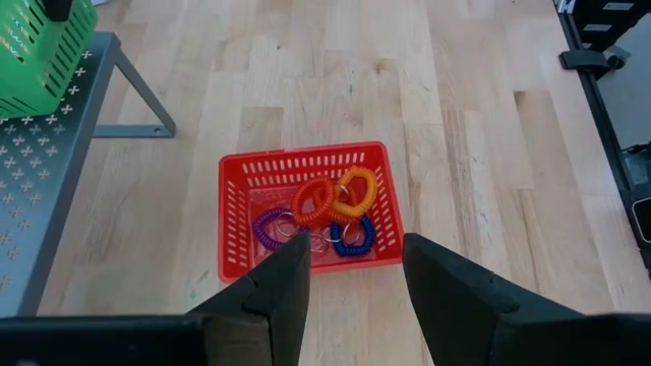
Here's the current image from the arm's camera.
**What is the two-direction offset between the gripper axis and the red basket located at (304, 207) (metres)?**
Left by 0.035 metres and down by 0.079 metres.

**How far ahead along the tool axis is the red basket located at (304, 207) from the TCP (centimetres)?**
20.9 centimetres.

